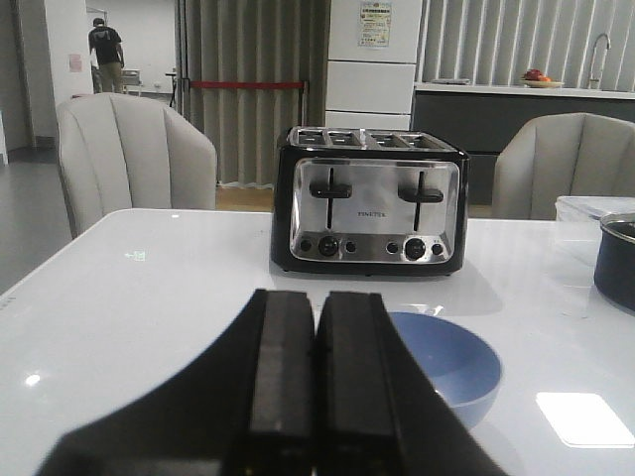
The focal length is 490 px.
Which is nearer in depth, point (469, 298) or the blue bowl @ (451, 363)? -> blue bowl @ (451, 363)
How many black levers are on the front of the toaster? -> There are two black levers.
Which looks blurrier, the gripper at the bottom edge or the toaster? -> The gripper
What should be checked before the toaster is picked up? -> That it's unplugged and cool
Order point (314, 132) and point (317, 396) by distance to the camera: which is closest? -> point (317, 396)
